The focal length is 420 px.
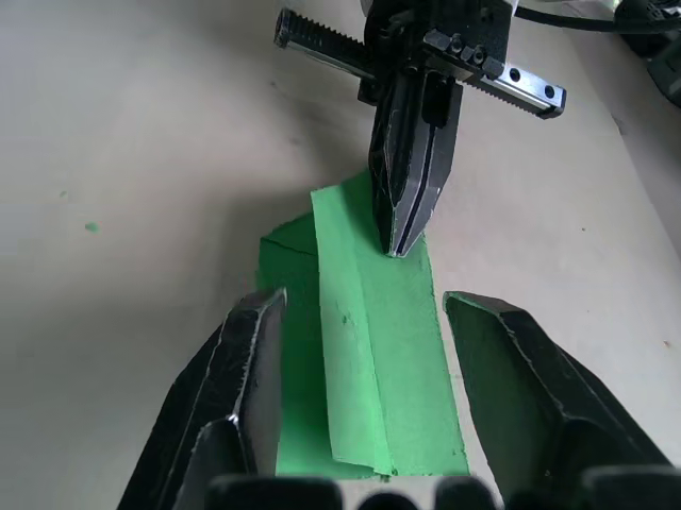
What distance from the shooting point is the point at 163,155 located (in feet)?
0.490

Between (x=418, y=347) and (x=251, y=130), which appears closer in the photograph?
(x=418, y=347)

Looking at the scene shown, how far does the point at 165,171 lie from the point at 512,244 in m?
0.169

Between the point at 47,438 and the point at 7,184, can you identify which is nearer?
the point at 47,438

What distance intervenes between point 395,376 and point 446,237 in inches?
3.25

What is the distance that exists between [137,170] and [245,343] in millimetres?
98

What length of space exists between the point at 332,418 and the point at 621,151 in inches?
12.66

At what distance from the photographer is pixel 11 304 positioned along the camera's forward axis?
0.105 meters

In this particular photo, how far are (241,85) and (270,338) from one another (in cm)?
14.4

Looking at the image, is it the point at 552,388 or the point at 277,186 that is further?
the point at 277,186

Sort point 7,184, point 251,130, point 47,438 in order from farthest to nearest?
1. point 251,130
2. point 7,184
3. point 47,438

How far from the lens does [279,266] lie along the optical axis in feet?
0.471

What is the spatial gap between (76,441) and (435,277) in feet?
0.448

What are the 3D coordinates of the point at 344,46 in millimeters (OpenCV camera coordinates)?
(1, -82, 164)

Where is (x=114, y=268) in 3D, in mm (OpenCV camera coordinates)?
(-67, 5, 122)

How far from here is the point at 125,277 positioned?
12.2 centimetres

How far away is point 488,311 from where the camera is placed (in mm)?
83

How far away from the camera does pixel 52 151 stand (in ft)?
0.428

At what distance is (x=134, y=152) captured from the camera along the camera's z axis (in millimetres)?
145

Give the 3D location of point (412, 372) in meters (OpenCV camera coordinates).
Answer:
(0.024, 0.041, 0.141)

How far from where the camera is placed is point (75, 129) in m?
0.138

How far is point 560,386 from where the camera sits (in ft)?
0.209

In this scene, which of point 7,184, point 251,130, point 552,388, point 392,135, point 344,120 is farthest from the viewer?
point 344,120
